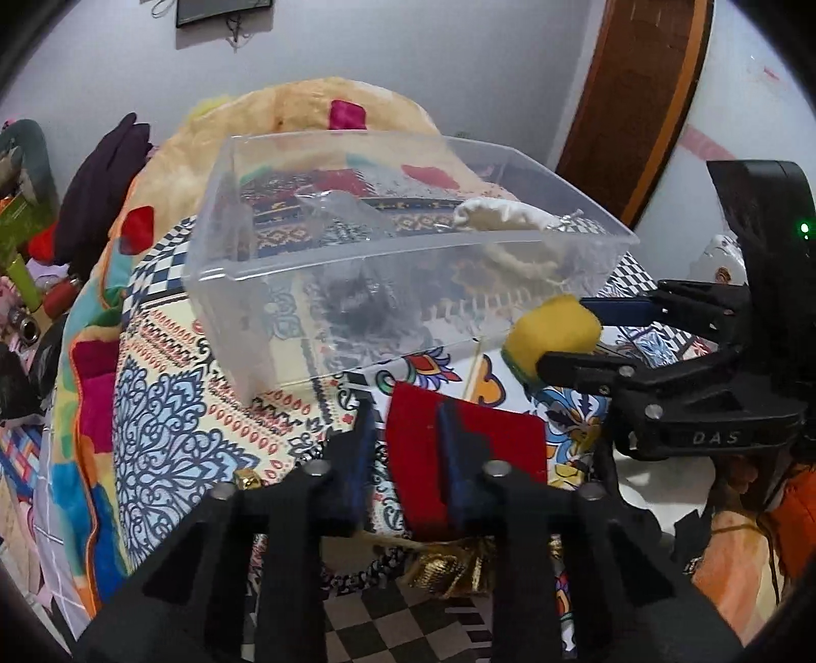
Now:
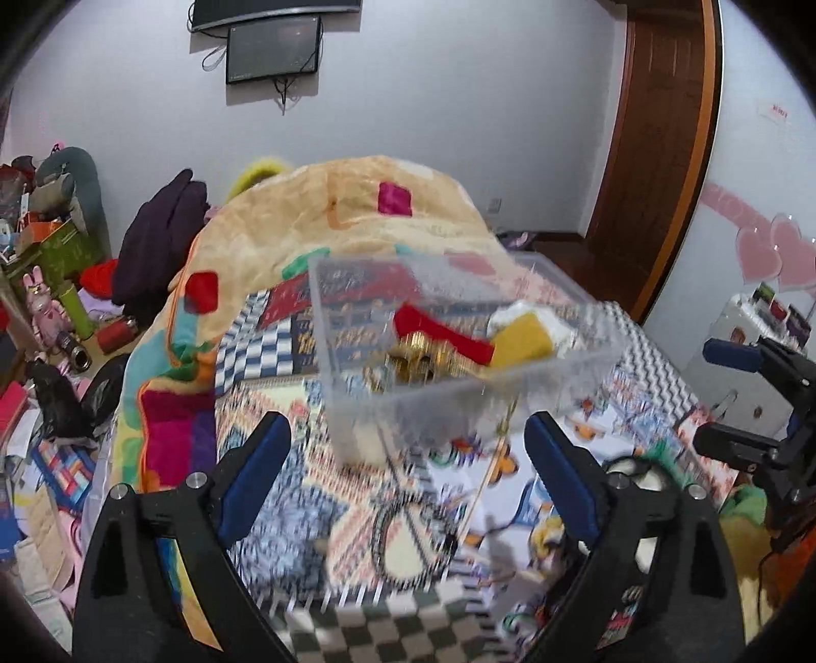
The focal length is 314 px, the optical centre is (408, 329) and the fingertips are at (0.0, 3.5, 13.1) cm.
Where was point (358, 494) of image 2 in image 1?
[273, 438]
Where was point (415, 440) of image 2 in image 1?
[355, 358]
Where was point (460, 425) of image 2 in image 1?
[418, 337]
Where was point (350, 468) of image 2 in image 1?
[262, 400]
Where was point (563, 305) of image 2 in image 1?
[544, 202]
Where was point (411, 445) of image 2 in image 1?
[350, 366]
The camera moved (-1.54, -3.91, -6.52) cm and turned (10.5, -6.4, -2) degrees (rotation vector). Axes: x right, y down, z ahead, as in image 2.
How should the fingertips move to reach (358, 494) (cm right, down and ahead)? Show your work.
In image 1: (273, 438)
Lens distortion: too large to triangulate
Depth ~ 18.2 cm
Right of the camera ~ -3.3 cm
Down from the camera ~ 10.7 cm
Offset = (right, down, depth) - fingertips = (-3.3, 10.7, 18.2) - (0.0, 3.5, 13.1) = (-3.3, 7.2, 5.1) cm
If I closed now, would that point be between the fingertips? no
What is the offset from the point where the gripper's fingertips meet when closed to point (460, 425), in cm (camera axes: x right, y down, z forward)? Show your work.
In image 1: (418, 337)
Lens distortion: too large to triangulate
Depth ~ 20.7 cm
Right of the camera ~ 3.6 cm
Down from the camera ~ 6.6 cm
Offset = (right, down, depth) - fingertips = (3.6, 6.6, 20.7) - (0.0, 3.5, 13.1) = (3.6, 3.1, 7.6) cm
If I closed now, would that point be between the fingertips? no
